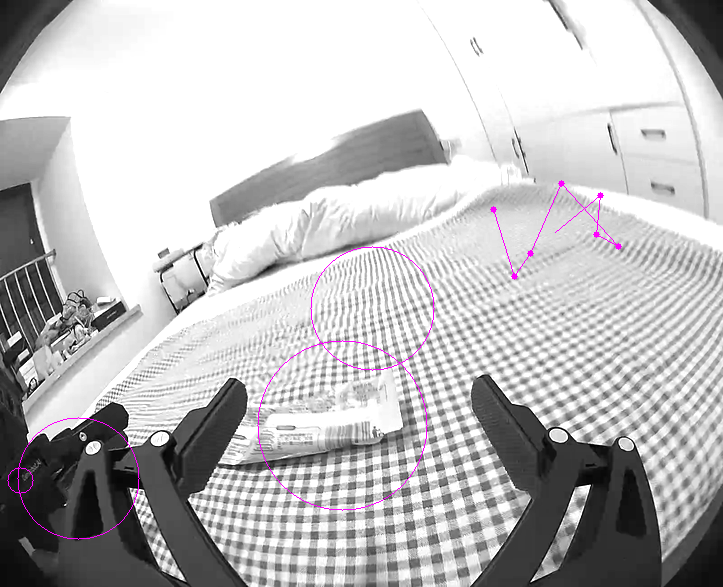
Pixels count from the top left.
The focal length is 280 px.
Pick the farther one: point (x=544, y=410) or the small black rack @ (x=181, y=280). The small black rack @ (x=181, y=280).
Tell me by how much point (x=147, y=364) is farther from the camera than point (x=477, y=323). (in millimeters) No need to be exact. 347 mm.
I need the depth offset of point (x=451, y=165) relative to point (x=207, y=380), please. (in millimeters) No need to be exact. 438 mm.
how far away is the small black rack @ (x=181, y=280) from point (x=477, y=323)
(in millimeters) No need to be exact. 2226 mm.
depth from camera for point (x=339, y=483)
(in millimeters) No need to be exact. 175 mm.
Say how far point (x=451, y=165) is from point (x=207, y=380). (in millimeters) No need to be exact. 969 mm.
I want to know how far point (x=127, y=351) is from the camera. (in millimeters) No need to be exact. 1330 mm.
